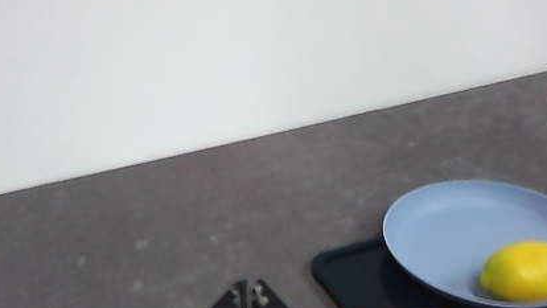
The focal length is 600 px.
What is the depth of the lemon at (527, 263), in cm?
53.1
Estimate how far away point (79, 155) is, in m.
0.823
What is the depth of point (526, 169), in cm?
75.5
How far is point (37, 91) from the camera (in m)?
0.769
